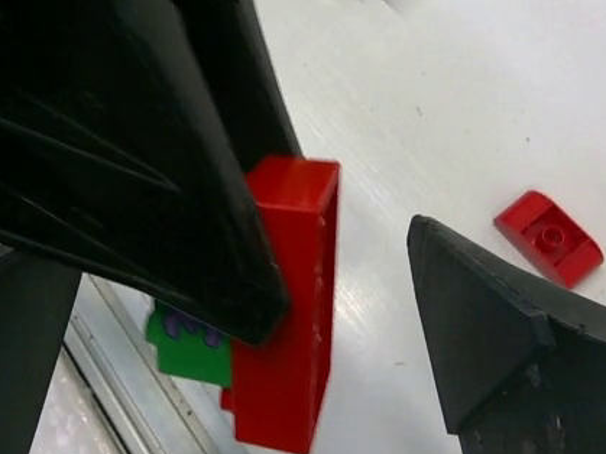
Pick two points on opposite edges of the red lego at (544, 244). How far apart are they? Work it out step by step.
Actual size ≈ 3.7 cm
Edge pixels: (529, 260), (571, 218)
Apparent size = √((571 - 529)² + (260 - 218)²) = 59 px
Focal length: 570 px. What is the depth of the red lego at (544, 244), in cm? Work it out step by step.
Distance = focal length · actual size / apparent size = 570 · 3.7 / 59 = 35.7 cm
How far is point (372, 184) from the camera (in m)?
0.402
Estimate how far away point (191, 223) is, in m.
0.110
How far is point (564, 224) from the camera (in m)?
0.354
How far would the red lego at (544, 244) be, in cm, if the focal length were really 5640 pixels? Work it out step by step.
Distance = focal length · actual size / apparent size = 5640 · 3.7 / 59 = 353.7 cm
